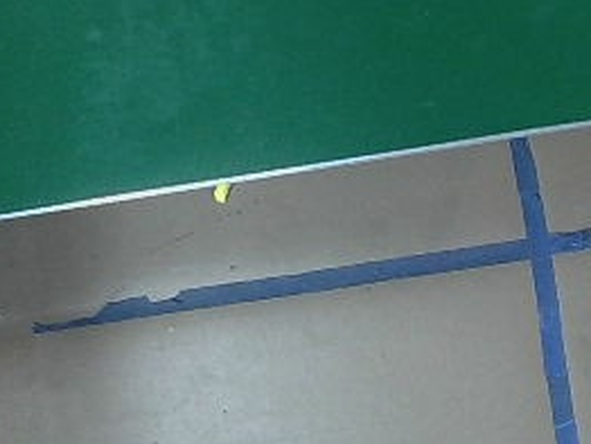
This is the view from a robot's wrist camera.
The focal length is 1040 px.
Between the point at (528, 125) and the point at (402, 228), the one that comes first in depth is the point at (528, 125).
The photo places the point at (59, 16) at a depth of 45.0 cm.
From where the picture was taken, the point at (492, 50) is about 41.0 cm away.
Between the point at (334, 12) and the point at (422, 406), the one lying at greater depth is the point at (422, 406).
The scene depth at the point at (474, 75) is 41.2 cm.
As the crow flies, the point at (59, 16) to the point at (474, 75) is 17.4 cm.
